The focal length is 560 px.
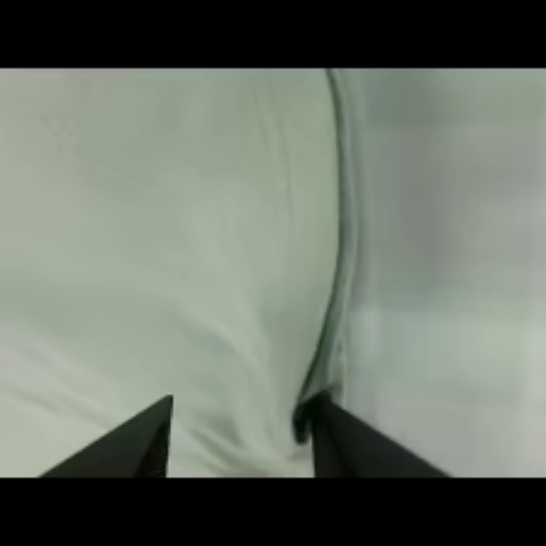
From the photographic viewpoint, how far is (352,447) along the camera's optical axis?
15.1 centimetres

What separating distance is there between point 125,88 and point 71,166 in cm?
4.5

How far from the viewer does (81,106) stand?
0.652ft

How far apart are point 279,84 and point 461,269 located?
73mm

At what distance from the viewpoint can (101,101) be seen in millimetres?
193

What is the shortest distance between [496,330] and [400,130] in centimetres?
6.3

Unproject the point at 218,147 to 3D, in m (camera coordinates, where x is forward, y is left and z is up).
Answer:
(0.180, 0.006, 0.050)

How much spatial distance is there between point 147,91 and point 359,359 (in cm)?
11.3

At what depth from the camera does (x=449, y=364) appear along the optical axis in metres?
0.17

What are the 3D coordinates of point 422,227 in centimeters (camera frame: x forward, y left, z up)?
(15.6, -5.2, 2.1)

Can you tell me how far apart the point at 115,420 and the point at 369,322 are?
155 mm

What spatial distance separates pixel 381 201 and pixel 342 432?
67mm

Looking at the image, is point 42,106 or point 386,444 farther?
point 42,106

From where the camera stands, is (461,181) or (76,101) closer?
(461,181)

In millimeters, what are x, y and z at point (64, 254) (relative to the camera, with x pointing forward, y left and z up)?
(244, 75, 21)

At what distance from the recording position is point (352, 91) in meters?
0.15

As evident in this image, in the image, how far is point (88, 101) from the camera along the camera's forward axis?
0.20 meters

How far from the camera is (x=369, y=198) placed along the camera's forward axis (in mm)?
160

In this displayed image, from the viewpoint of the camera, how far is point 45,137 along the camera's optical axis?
8.50 inches

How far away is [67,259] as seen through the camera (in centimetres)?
24.5
